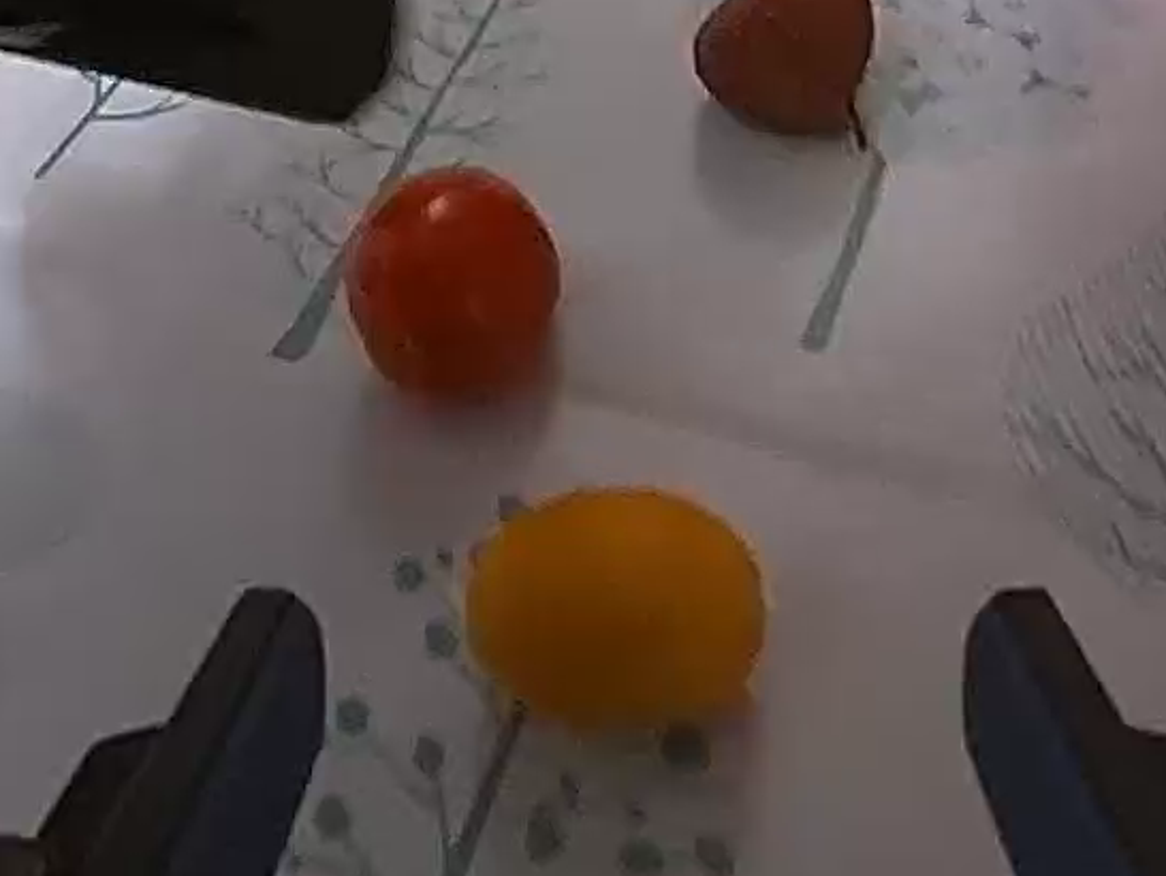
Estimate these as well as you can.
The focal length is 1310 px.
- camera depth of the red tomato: 7 in.
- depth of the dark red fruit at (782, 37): 8 in.
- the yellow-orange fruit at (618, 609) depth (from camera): 6 in.
